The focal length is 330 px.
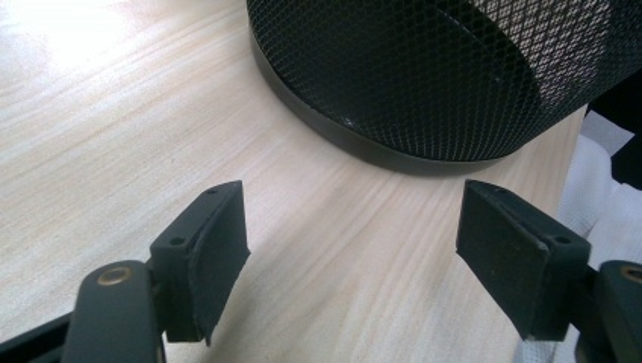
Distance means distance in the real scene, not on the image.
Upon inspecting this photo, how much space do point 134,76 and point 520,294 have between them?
180 mm

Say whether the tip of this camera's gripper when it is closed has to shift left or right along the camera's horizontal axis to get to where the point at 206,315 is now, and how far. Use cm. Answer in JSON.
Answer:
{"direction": "left", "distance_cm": 3.5}

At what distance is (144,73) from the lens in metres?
0.163

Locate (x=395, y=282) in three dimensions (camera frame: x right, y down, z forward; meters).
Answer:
(0.033, 0.044, 0.143)

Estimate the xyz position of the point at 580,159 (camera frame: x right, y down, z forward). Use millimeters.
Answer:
(239, -21, 301)

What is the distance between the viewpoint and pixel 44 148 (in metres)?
0.131

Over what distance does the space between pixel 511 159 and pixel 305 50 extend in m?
0.146

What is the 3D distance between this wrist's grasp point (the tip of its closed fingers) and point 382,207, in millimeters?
52

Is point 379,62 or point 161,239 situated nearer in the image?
point 161,239

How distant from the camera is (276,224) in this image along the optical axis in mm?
142

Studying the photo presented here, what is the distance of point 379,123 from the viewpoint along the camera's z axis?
15.0cm

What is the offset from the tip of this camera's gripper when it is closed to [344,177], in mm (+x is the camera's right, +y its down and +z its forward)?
(2, -9, 51)

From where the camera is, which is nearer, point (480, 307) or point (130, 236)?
point (130, 236)

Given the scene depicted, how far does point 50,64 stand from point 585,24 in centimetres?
22.0

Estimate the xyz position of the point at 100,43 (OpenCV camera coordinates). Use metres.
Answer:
(-0.112, -0.071, 0.166)

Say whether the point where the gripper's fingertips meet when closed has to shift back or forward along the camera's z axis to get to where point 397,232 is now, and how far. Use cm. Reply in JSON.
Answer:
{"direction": "forward", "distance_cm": 4.3}

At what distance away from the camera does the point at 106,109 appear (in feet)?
0.485

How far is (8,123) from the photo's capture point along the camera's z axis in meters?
0.133

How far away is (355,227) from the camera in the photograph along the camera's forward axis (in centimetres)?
15.2

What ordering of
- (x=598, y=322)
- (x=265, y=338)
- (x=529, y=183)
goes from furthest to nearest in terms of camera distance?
(x=529, y=183), (x=265, y=338), (x=598, y=322)

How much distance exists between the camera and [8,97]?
0.453 feet

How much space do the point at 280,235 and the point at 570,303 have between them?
3.93 inches

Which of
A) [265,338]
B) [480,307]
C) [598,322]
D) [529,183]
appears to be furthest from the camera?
[529,183]

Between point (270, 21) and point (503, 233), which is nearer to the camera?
point (503, 233)

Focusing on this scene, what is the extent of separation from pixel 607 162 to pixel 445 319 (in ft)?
0.967

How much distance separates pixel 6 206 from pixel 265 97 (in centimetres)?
11.6

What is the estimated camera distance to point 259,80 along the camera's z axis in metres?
0.182
